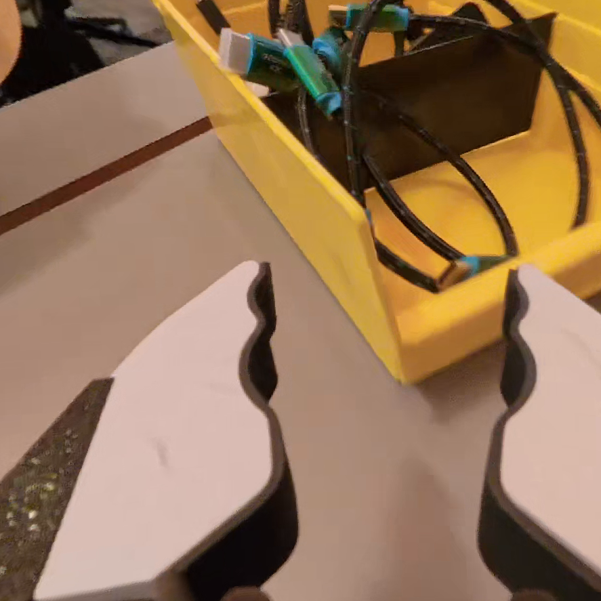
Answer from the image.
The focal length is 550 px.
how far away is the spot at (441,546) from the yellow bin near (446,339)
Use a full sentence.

Measured point to point, the yellow bin near (446,339) and the spot at (441,546) are 7.5 cm apart.

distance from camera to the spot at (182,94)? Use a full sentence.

From where the picture was taken, the spot at (182,94) is about 48.6 cm away.

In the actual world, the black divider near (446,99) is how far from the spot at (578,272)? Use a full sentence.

Between the black divider near (446,99) and the spot at (578,272), the distance is 15.4 cm.

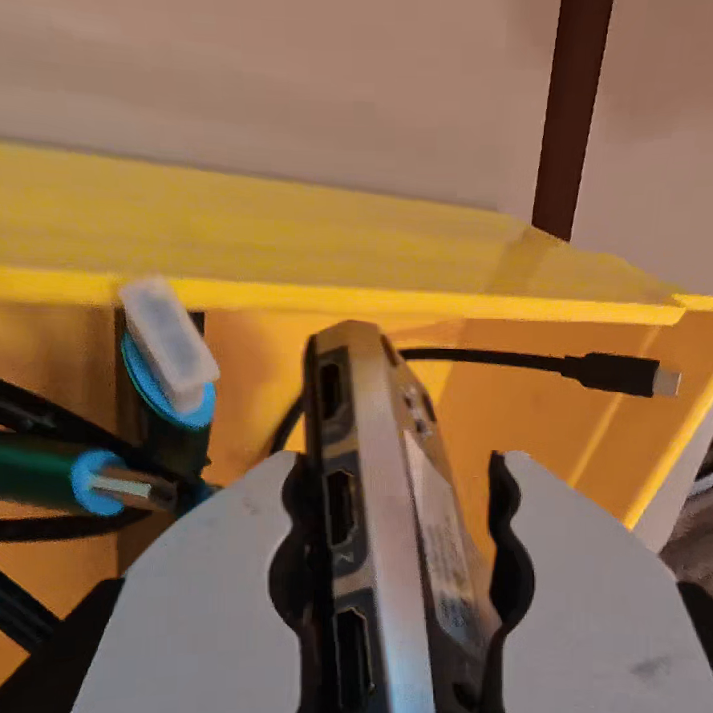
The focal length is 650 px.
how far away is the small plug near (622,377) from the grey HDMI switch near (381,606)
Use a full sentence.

Measured point to point, the grey HDMI switch near (381,606) and the small plug near (622,377) are 13.2 cm apart.

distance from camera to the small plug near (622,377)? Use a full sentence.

From where the picture was taken, the small plug near (622,377) is about 19.3 cm away.

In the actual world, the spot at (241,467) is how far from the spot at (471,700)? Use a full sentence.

Between the spot at (241,467) and the spot at (471,700), the distance is 17.1 cm.

